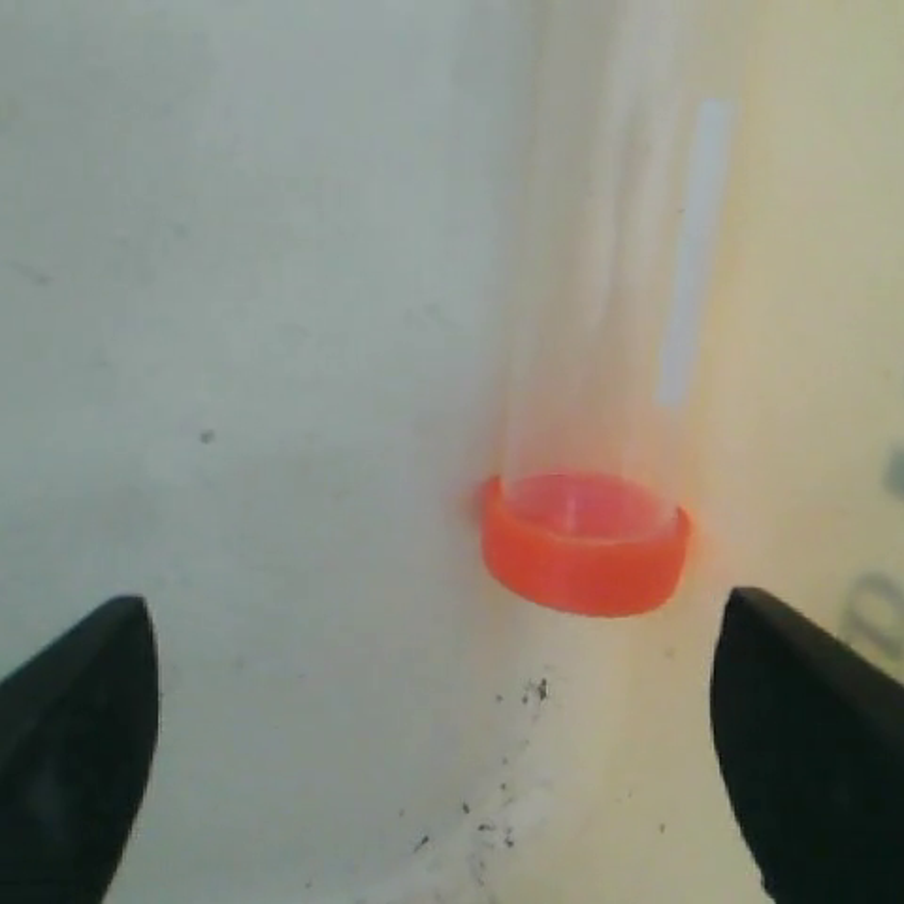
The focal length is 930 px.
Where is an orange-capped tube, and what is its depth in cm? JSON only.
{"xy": [626, 174], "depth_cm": 15.2}
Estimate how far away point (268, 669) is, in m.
0.168
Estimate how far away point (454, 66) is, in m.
0.141
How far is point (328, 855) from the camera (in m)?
0.186
